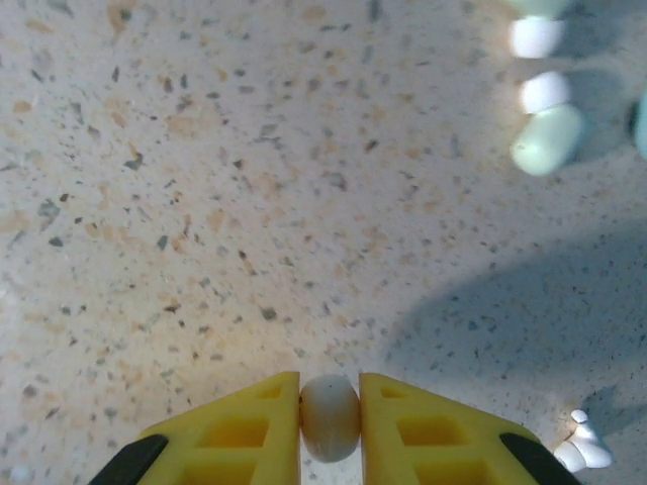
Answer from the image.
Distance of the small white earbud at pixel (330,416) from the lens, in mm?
It's about 85 millimetres away.

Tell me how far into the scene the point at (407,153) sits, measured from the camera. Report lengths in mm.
101 millimetres, roughly.

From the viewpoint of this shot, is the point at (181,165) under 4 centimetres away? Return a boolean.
False

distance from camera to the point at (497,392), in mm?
Around 147 millimetres.

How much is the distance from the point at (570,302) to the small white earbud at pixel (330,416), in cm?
roughly 11.4 centimetres

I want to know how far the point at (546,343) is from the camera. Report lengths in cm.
About 15.1 centimetres.

